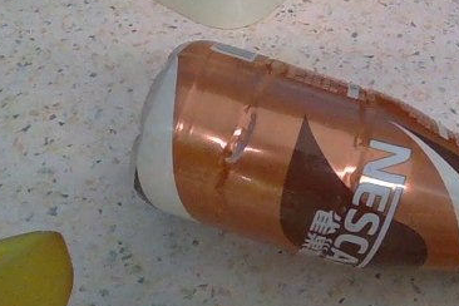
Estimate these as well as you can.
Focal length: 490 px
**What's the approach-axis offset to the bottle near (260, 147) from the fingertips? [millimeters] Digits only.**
45

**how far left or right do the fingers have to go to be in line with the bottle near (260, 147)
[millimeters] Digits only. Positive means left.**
14

